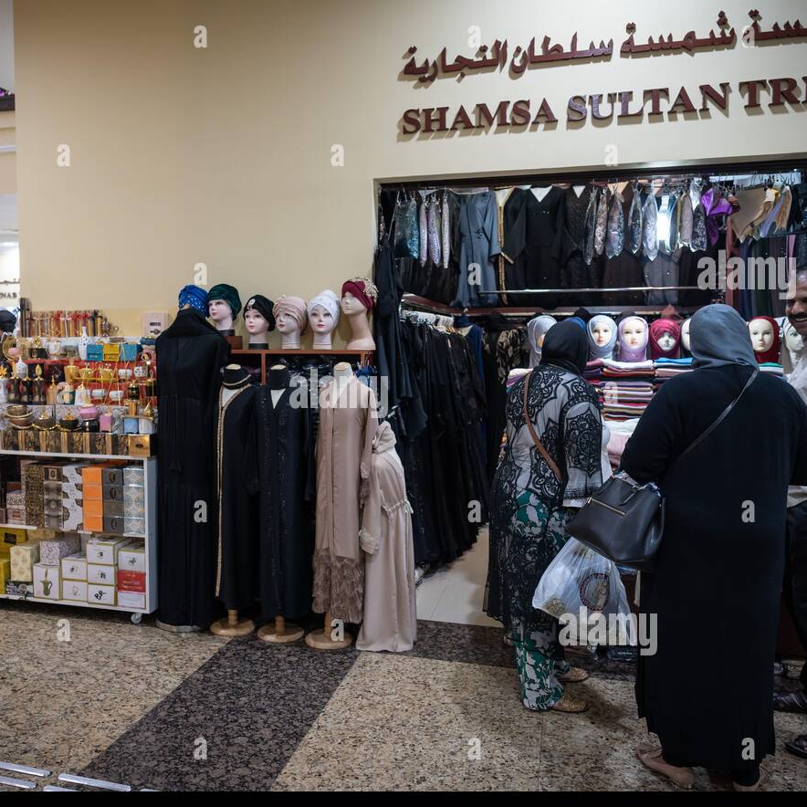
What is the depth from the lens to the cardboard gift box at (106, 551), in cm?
436.3
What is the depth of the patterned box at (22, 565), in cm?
453.5
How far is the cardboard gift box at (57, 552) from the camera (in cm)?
455.1
